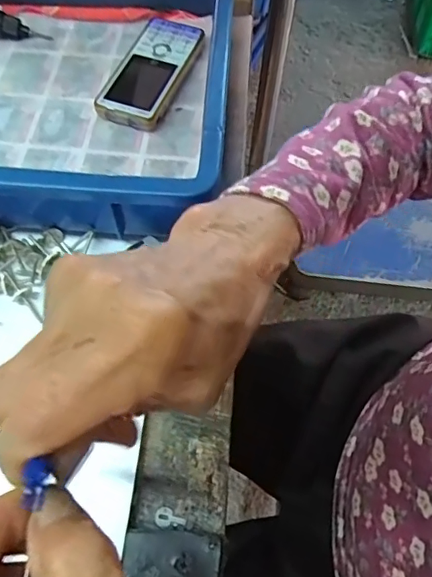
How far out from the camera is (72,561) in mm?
132

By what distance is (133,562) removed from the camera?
271mm

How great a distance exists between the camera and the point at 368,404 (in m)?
0.401

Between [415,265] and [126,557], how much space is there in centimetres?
89.1

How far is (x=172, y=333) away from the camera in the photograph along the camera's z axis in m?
0.141

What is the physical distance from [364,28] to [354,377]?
5.380ft

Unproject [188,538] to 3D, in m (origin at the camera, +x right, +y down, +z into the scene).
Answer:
(-0.015, 0.135, 0.278)

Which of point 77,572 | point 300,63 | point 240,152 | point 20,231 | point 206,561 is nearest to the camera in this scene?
point 77,572

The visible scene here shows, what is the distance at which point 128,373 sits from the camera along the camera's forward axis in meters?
0.141

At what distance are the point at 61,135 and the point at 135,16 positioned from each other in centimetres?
16.3

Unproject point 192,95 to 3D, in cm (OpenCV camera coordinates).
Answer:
(-2.1, -17.3, 44.5)

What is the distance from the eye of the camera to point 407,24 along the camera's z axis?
167.7 cm

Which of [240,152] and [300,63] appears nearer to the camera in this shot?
[240,152]

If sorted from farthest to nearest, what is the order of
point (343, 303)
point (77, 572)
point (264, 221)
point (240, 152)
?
1. point (343, 303)
2. point (240, 152)
3. point (264, 221)
4. point (77, 572)

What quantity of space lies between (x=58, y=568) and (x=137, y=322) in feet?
0.213

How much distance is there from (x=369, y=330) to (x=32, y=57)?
1.326 ft

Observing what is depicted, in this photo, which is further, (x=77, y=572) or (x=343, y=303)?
(x=343, y=303)

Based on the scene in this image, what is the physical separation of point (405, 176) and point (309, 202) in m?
0.086

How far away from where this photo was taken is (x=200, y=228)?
0.672 feet

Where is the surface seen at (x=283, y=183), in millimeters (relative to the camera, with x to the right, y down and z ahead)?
(31, -48, 229)

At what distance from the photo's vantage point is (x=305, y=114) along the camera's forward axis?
1499mm

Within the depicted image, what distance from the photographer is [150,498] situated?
0.297 meters
